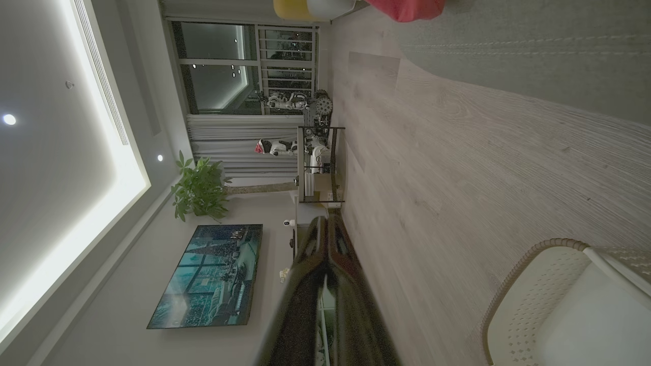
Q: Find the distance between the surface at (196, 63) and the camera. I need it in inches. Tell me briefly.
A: From where the picture was taken, the surface at (196, 63) is about 145.8 inches away.
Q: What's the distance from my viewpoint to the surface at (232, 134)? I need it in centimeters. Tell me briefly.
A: Looking through the camera, the surface at (232, 134) is about 381.8 centimeters away.
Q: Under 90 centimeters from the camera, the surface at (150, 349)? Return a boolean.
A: false
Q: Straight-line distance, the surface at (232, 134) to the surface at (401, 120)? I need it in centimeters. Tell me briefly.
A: The surface at (232, 134) and the surface at (401, 120) sit about 319.1 centimeters from each other.
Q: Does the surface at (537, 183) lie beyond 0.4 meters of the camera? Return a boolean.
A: true
